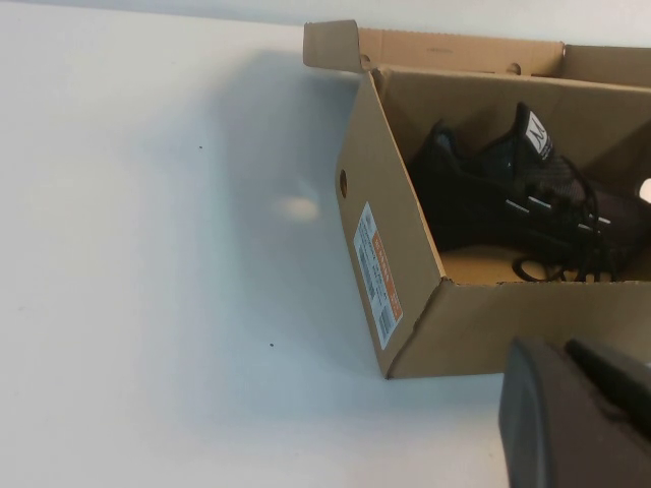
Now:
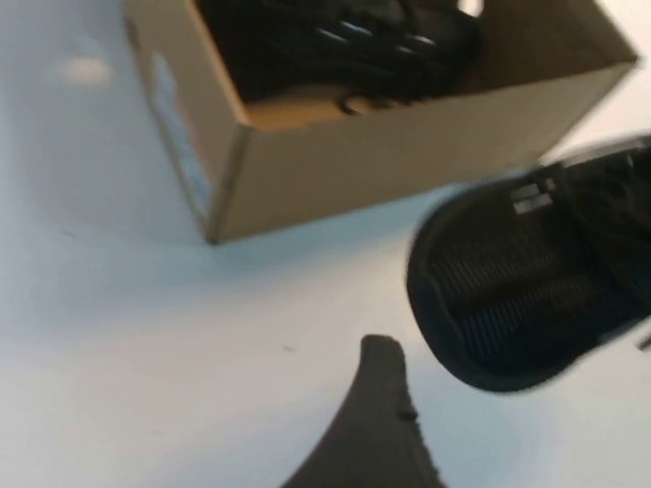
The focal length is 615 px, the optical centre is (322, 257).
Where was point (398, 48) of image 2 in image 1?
[577, 224]
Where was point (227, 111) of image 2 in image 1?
[428, 263]
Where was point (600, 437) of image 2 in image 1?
out of view
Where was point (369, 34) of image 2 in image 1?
[550, 208]
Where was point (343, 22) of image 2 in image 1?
[528, 196]
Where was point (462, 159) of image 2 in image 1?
[635, 336]
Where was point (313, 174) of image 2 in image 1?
[490, 327]
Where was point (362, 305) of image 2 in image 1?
hidden
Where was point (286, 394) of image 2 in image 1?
out of view
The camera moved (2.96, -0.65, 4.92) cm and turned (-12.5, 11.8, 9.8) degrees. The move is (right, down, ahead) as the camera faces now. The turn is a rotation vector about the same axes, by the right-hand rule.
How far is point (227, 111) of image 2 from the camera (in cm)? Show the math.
Match in image 1: (428, 263)
Lens distortion: small
With the camera's turn undone = (428, 263) rotated by (12.5, -11.8, -9.8) degrees = (289, 120)
Shift in x = 289 − 227 = 62 px
Pixels from centre = 289 − 322 = -33 px
Depth = (focal length × move right − pixels from centre × move ahead) ÷ shift = (615 × 2.96 − (-33) × 4.92) ÷ 62 = (1820.4 − (-162.36)) ÷ 62 = 1982.76 ÷ 62 = 32.0 cm
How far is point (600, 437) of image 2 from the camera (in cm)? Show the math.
Match in image 1: out of view, so can't triangulate
Depth by eye ≈ 43.0 cm
